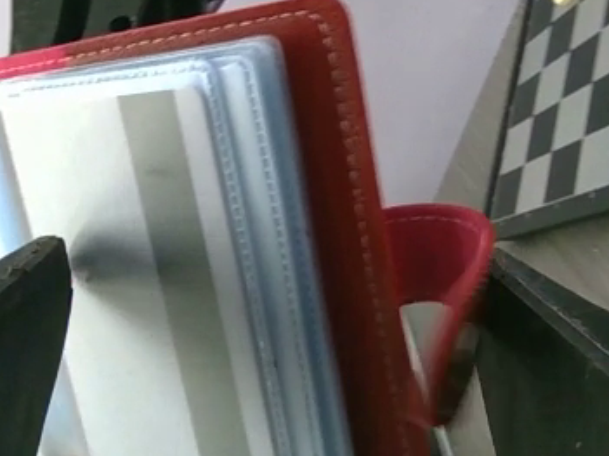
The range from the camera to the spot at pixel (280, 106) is 0.121 metres.
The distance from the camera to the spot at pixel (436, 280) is 0.151 metres.
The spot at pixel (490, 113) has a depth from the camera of 0.640 metres.
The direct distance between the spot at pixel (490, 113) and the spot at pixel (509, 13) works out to 0.146 metres.
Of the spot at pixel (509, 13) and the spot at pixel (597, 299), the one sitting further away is the spot at pixel (509, 13).
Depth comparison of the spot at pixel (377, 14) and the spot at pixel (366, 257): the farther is the spot at pixel (377, 14).
